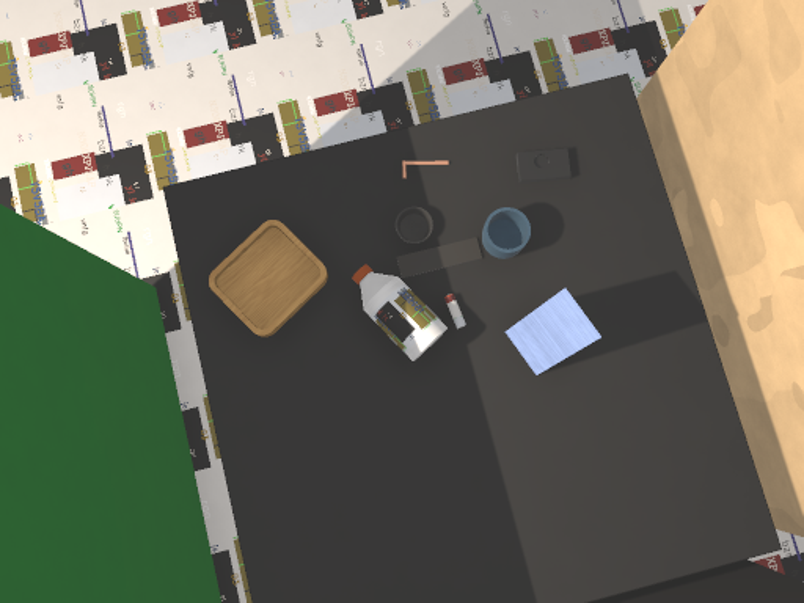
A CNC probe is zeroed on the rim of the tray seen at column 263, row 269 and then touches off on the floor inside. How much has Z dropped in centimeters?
1.4cm
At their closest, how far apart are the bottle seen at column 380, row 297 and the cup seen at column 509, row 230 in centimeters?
12.6cm
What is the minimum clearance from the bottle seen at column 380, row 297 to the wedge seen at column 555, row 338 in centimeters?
9.1cm
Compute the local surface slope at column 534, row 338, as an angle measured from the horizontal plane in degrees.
63 degrees
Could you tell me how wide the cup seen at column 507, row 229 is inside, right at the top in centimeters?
5.7cm
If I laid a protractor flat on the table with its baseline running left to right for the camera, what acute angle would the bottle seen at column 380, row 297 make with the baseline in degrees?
46 degrees
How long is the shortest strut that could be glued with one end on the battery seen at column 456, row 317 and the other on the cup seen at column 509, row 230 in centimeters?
8.3cm
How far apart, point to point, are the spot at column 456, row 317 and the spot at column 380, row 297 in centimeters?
12.3cm
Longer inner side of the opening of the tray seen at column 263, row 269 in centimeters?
12.4cm
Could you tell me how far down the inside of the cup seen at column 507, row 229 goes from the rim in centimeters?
4.5cm
